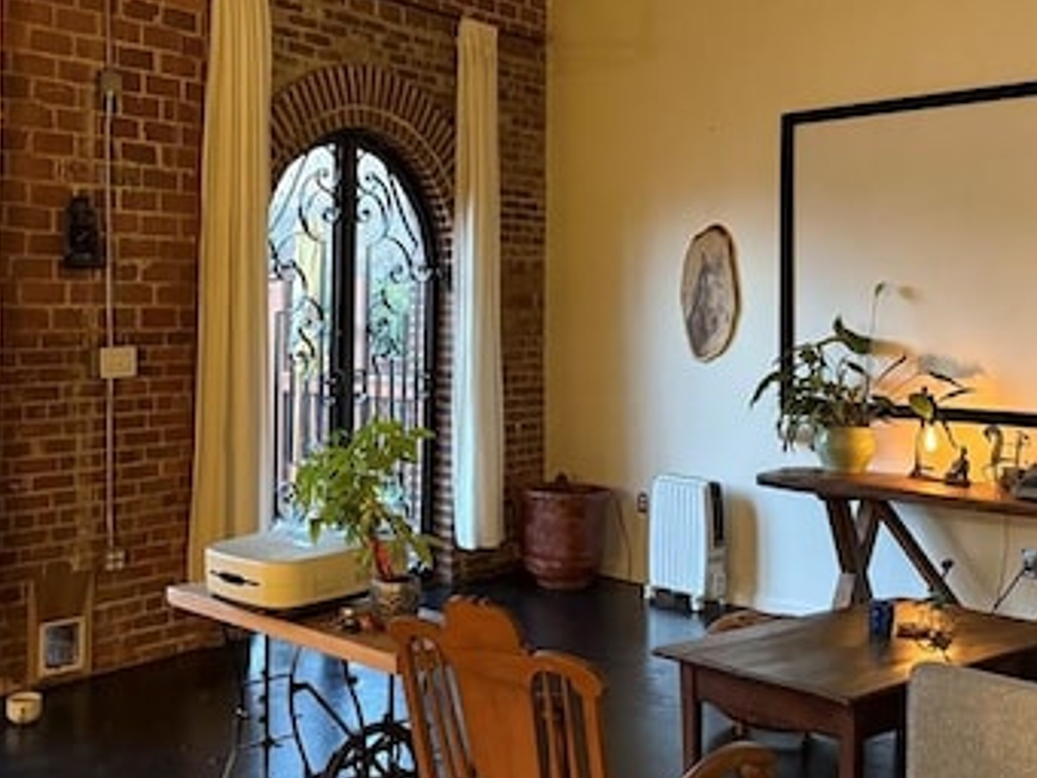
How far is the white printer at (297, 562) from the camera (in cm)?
316.0
